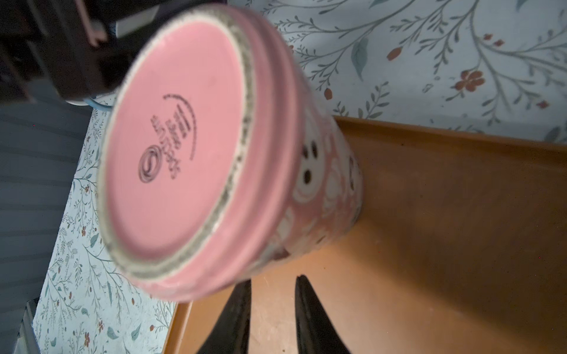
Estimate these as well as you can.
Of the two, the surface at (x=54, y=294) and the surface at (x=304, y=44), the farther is the surface at (x=54, y=294).
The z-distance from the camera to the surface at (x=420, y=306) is 11.1 cm.
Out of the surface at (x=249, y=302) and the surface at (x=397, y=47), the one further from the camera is the surface at (x=397, y=47).
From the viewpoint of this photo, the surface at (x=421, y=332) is 10.9 cm away.
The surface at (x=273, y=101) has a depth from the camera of 4.3 cm.
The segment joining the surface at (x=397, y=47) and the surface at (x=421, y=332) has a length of 16.9 cm.
